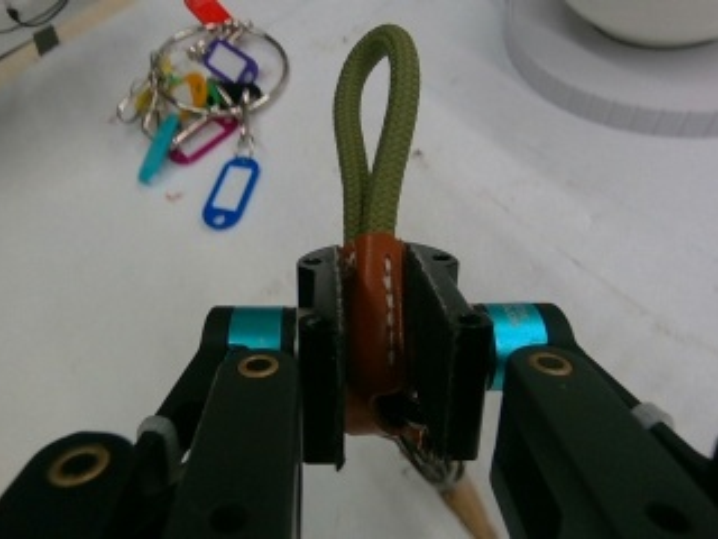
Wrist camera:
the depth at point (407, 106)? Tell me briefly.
In this image, the depth of point (407, 106) is roughly 11.2 centimetres.
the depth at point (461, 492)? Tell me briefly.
In this image, the depth of point (461, 492) is roughly 17.2 centimetres.
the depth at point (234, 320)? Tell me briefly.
In this image, the depth of point (234, 320) is roughly 8.2 centimetres.
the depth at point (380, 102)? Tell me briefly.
In this image, the depth of point (380, 102) is roughly 27.9 centimetres.
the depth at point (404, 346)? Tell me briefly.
In this image, the depth of point (404, 346) is roughly 9.7 centimetres.
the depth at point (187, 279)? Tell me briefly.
In this image, the depth of point (187, 279) is roughly 23.7 centimetres.
